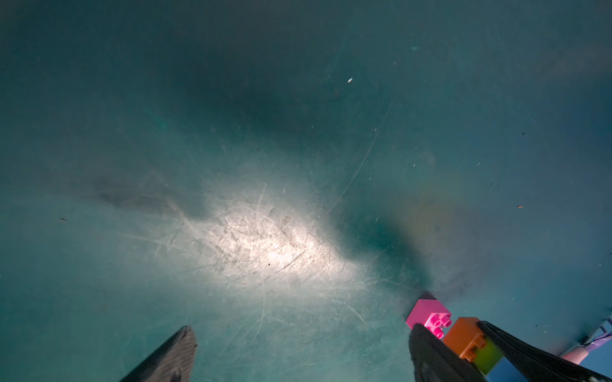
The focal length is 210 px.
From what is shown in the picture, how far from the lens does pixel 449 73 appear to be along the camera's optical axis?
0.460ft

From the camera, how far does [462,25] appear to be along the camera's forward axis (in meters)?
0.130

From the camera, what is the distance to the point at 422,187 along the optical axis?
171mm

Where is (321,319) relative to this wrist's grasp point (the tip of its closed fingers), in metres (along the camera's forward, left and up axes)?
(0.101, -0.016, -0.052)

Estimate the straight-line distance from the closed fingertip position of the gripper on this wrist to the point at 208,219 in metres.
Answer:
0.079

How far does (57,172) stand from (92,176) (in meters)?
0.013

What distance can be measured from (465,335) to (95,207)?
301 millimetres

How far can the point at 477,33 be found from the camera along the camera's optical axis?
13.5cm

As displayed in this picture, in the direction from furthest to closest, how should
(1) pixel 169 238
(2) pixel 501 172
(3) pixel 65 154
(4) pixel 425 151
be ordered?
(2) pixel 501 172, (4) pixel 425 151, (1) pixel 169 238, (3) pixel 65 154

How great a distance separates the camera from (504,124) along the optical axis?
17.0 centimetres

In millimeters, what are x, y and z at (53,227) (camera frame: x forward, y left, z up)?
(110, 129, -13)

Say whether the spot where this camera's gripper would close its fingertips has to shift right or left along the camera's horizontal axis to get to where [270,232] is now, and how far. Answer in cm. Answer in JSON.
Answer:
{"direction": "left", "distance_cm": 2.2}

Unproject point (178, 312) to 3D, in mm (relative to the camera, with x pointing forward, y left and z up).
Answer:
(151, 88, -75)

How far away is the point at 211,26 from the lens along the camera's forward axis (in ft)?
0.321

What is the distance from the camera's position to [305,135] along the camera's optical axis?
129 mm

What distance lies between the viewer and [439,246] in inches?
8.05

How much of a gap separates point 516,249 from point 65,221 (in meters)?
0.398

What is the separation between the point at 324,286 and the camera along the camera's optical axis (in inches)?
7.17

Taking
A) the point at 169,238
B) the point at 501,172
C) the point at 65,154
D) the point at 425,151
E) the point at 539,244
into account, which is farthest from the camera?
the point at 539,244

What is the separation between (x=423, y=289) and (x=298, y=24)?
9.59 inches

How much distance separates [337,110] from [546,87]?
0.585 ft

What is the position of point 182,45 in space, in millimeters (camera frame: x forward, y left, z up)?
(97, 55, 66)

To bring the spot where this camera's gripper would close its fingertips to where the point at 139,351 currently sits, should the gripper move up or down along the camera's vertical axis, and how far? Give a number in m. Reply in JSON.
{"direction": "down", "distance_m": 0.053}

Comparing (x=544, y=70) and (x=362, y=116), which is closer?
(x=362, y=116)

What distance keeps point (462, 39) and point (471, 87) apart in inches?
1.22

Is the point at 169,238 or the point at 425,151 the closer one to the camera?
the point at 169,238

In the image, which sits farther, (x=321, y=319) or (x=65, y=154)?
(x=321, y=319)
